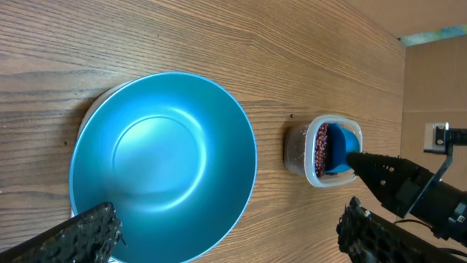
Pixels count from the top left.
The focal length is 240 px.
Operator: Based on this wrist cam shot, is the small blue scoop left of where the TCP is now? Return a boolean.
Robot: false
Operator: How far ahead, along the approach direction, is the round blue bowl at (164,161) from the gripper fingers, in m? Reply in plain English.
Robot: Estimated 0.151 m.
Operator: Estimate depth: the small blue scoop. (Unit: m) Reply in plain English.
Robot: Looks like 0.389 m.
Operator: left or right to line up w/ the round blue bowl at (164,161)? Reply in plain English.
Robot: Confirmed: left.
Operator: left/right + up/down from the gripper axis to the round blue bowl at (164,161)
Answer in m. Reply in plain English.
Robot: You'd move 0.077 m left and 0.073 m down.
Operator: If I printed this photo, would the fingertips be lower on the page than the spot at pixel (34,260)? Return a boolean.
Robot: False.
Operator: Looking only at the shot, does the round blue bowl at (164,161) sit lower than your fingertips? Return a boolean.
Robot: False.
